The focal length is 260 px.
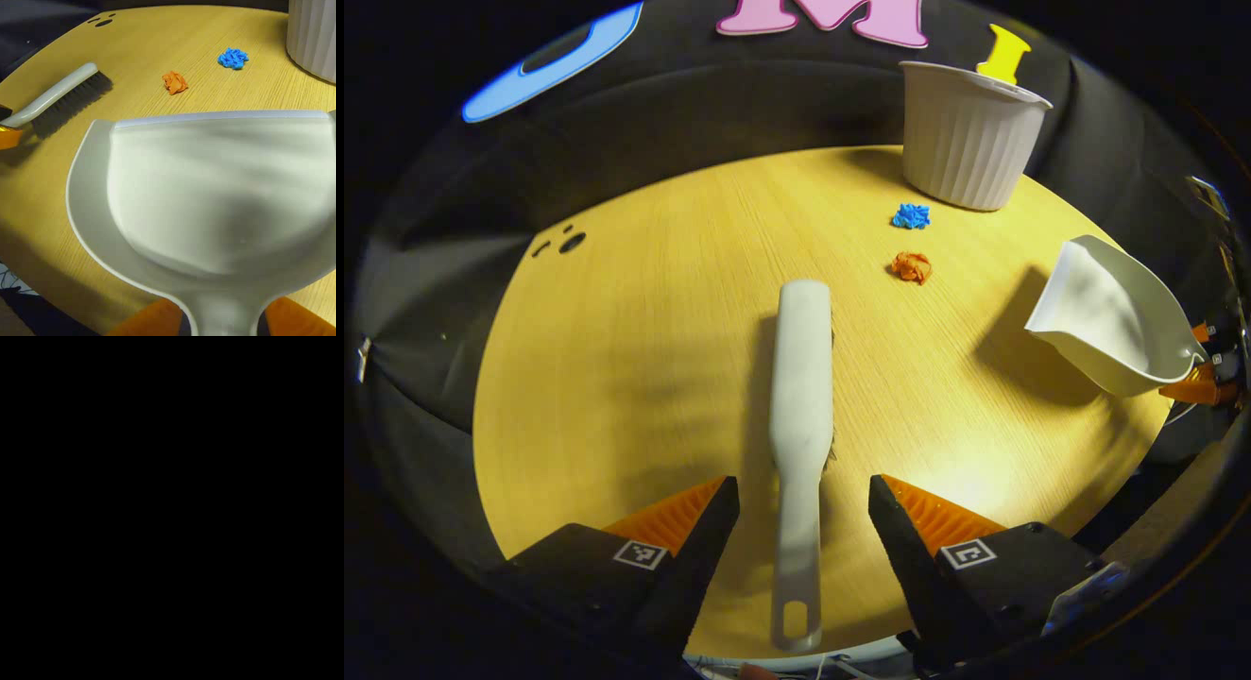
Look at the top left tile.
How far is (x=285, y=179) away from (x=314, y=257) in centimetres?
6.6

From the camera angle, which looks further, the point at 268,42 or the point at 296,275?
the point at 268,42

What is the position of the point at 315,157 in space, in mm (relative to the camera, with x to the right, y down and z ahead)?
(105, -10, 156)

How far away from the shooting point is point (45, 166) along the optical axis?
1.044 ft

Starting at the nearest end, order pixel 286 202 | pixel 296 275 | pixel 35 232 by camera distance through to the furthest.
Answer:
pixel 296 275 → pixel 286 202 → pixel 35 232

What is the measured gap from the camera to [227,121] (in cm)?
17.5

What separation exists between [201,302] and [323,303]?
138 mm

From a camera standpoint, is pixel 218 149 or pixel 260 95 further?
pixel 260 95

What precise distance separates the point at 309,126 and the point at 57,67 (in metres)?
0.532

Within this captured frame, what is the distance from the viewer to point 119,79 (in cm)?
38.2

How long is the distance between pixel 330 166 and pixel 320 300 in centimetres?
13.6

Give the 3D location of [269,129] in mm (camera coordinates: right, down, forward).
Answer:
(73, -33, 169)

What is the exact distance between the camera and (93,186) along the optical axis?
18.2 cm

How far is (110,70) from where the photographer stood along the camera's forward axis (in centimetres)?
40.9

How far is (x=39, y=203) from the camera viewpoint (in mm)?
287

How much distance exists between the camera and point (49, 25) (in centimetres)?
60.2

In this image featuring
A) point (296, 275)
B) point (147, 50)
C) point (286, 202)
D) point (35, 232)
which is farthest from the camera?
point (147, 50)

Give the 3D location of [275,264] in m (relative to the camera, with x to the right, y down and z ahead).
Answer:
(0.065, 0.070, 0.135)

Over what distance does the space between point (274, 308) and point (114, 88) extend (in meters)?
0.379

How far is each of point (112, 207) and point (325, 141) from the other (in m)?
0.171

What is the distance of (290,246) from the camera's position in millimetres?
138

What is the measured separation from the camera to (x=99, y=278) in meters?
0.219
